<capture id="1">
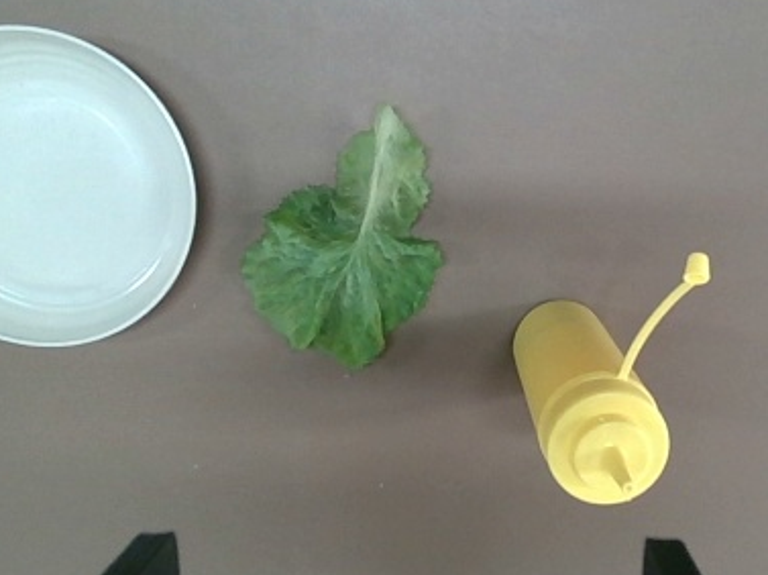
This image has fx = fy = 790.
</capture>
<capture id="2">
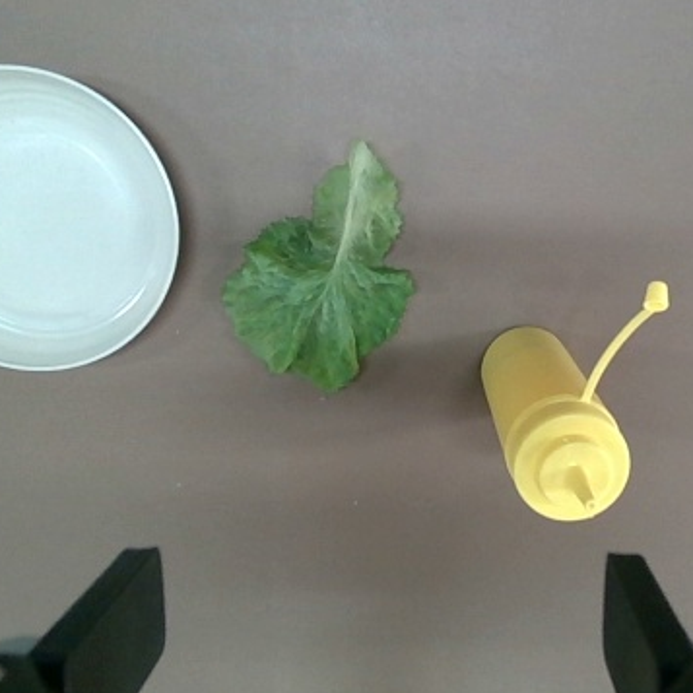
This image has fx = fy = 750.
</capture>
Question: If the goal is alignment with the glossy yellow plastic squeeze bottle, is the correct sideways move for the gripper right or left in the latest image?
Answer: right

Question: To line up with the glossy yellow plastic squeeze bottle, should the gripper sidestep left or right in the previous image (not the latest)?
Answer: right

